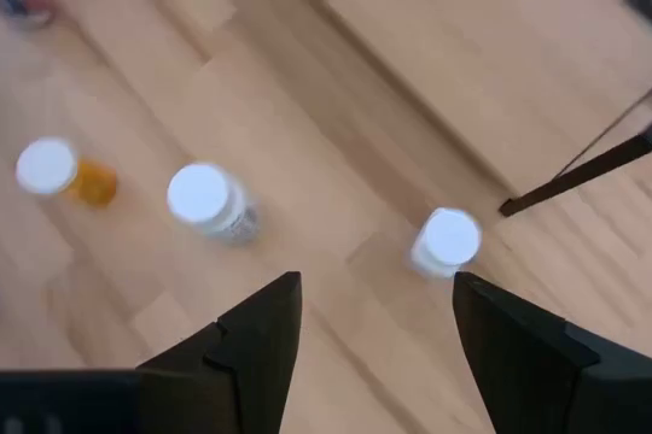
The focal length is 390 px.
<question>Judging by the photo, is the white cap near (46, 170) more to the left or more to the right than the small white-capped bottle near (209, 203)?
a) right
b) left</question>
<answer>b)</answer>
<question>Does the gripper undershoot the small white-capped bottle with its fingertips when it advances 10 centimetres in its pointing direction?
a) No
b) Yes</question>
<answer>b)</answer>
